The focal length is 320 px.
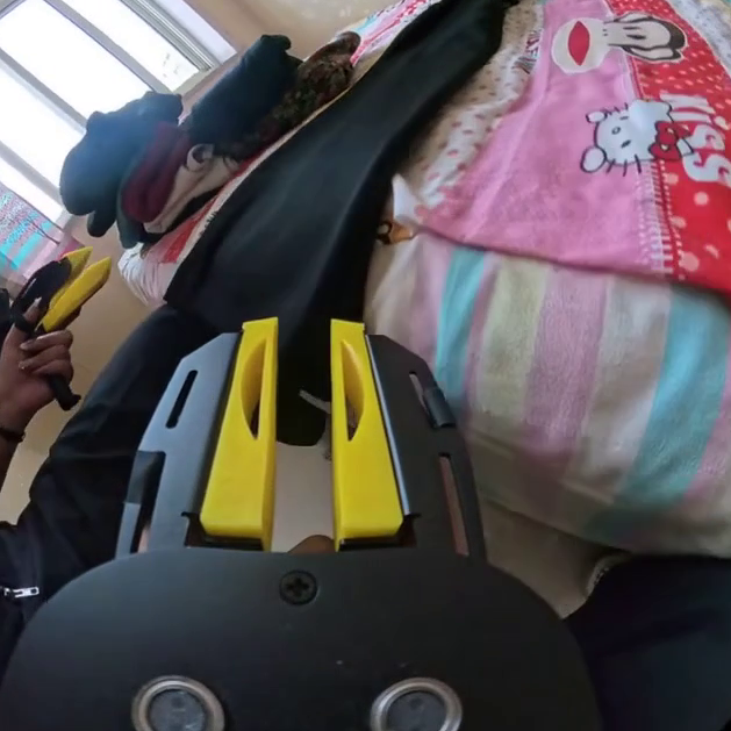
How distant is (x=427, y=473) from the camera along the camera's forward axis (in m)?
0.075

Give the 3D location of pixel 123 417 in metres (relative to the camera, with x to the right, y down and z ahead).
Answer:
(-0.308, 0.076, 0.341)

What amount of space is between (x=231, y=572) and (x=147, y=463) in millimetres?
36

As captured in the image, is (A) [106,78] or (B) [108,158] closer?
(B) [108,158]

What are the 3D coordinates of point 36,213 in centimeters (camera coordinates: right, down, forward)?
(-140.8, -65.1, 82.0)

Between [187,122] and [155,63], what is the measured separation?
1659mm

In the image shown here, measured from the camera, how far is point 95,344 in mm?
1230

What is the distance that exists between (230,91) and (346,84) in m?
0.226

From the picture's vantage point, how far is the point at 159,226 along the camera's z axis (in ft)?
2.055

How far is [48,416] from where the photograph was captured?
1031 millimetres

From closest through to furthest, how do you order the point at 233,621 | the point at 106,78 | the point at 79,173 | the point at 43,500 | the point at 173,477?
the point at 233,621
the point at 173,477
the point at 43,500
the point at 79,173
the point at 106,78

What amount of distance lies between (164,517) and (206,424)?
0.026 meters

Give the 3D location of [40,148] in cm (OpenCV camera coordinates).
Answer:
(-160.8, -110.2, 83.7)

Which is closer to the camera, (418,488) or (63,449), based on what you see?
(418,488)

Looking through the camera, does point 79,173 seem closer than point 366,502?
No

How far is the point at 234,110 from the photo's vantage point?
0.476 metres

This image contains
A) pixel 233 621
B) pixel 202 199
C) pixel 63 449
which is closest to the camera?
pixel 233 621

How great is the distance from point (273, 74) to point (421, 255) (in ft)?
1.909

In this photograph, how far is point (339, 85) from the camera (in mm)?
464

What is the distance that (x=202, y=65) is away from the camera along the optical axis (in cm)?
130.4

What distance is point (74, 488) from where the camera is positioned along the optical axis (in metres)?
0.258

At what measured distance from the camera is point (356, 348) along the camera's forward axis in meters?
0.106

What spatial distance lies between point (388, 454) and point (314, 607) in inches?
1.55
